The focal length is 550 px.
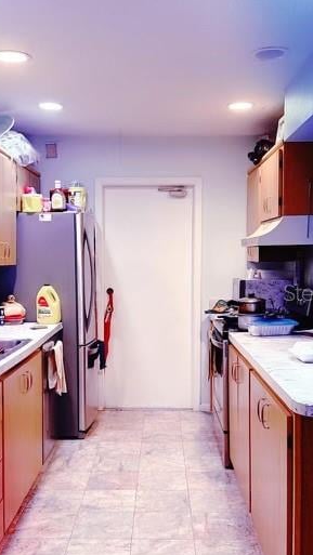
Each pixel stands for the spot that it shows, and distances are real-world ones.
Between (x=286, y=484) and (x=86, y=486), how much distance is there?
1606 millimetres

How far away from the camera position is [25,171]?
4.03m

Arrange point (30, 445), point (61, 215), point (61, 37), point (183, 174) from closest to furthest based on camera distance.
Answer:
point (61, 37)
point (30, 445)
point (61, 215)
point (183, 174)

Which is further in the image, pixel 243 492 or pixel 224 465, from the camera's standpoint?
pixel 224 465

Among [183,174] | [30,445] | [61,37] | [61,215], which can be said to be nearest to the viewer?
[61,37]

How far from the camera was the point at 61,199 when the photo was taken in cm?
384

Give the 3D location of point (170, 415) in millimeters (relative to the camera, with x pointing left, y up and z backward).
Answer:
(-114, -1130, -4488)

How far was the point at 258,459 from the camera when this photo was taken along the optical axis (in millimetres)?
2354

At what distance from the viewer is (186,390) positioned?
15.3 ft

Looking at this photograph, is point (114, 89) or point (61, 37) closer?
point (61, 37)

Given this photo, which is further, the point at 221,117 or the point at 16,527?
the point at 221,117

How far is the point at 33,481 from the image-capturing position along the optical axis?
295cm

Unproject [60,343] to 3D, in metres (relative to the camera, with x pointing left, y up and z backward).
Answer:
(0.62, -0.43, -3.55)

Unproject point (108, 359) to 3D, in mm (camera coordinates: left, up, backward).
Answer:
(401, -693, -4630)

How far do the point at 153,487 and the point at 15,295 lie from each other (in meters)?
1.59

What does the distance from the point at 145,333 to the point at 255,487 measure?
230cm

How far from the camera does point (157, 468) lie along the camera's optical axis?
11.1ft

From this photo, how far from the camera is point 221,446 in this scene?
12.0 feet

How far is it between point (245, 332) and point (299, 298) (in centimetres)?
66

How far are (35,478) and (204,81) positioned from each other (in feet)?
7.81

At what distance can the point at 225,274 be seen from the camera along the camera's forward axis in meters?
4.57

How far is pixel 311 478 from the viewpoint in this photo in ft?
5.76

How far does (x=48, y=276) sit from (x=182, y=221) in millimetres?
1356
